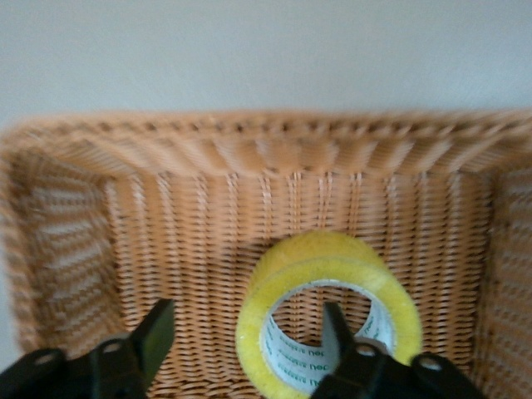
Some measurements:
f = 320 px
Please state the horizontal and vertical adjustment that aligns the gripper's axis with the tape at column 328, row 270. Answer in inches. Tell me briefly.
Just 1.8 inches right and 0.8 inches up.
